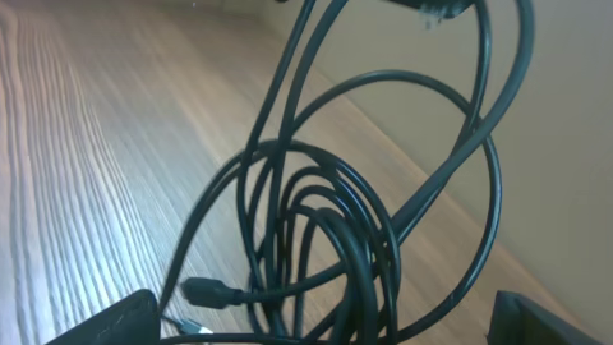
camera-nearest of the point at <607, 9> and the point at <400, 175> = point at <607, 9>
larger camera distance the point at <574, 138> or the point at <386, 99> = point at <386, 99>
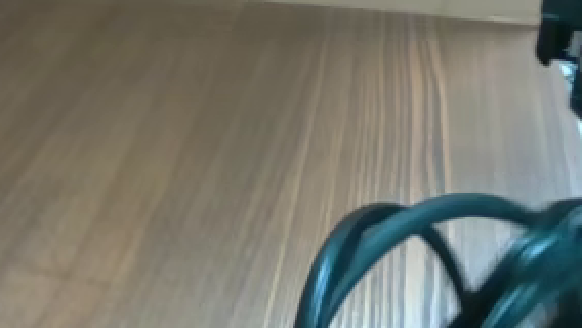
camera-nearest of the point at <107, 160> and the point at <552, 78> = point at <107, 160>
larger camera distance the point at <531, 13> or the point at <296, 222> = point at <531, 13>
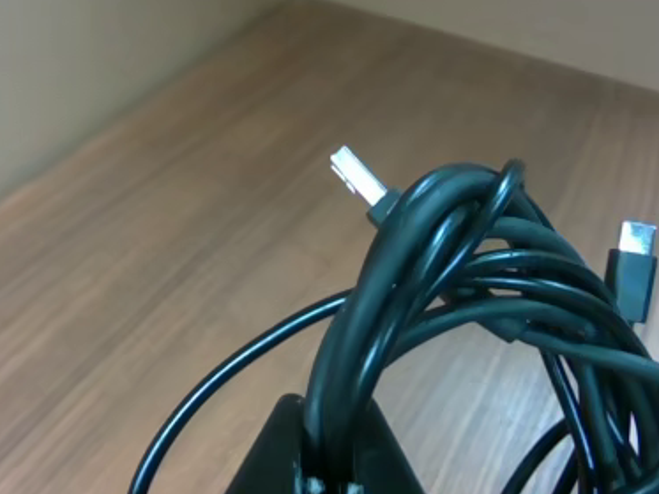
camera-nearest of the point at <156, 397> and the point at <613, 224> = point at <156, 397>
larger camera distance the point at <272, 263> or the point at <105, 164> = point at <105, 164>
